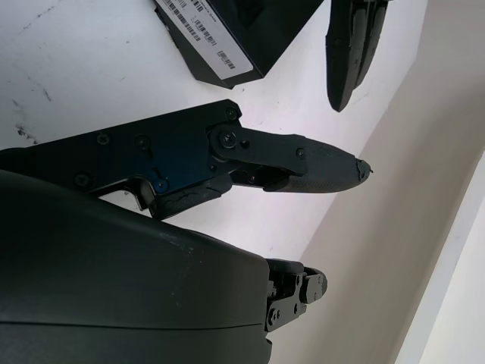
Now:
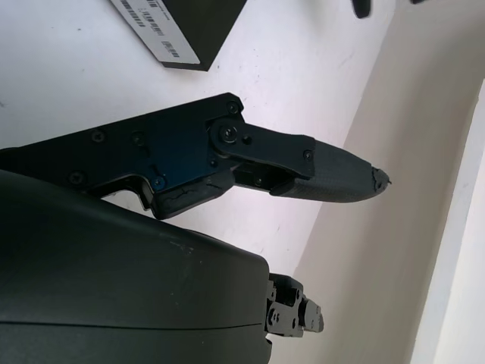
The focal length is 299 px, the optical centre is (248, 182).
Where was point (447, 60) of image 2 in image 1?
[457, 114]
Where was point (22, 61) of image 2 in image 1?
[75, 62]
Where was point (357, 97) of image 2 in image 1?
[366, 134]
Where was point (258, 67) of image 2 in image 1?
[279, 94]
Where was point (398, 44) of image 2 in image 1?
[413, 90]
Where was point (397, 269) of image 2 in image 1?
[378, 308]
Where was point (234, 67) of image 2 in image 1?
[257, 92]
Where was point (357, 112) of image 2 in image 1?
[364, 148]
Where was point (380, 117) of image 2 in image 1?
[385, 157]
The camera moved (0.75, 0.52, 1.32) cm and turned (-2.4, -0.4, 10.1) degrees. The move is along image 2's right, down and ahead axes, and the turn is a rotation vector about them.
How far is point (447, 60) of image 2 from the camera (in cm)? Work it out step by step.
In image 1: (457, 114)
Lens distortion: small
Corrected for the turn = (457, 114) rotated by (2.4, 0.4, -10.1) degrees = (446, 64)
Shift in y = 64 - 60 = 4 px, too small to triangulate
Estimated depth: about 84.0 cm
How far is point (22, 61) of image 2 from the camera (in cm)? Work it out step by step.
In image 1: (75, 62)
Lens distortion: small
Corrected for the turn = (75, 62) rotated by (2.4, 0.4, -10.1) degrees = (55, 80)
Shift in x = 55 - 22 = 33 px
Pixels from centre = 55 - 248 = -193 px
Depth = (focal length * move right - pixels from centre * move ahead) / shift = (299 * 0.75 - (-193) * 1.32) / 33 = (224.25 - (-254.76)) / 33 = 479.01 / 33 = 14.5 cm
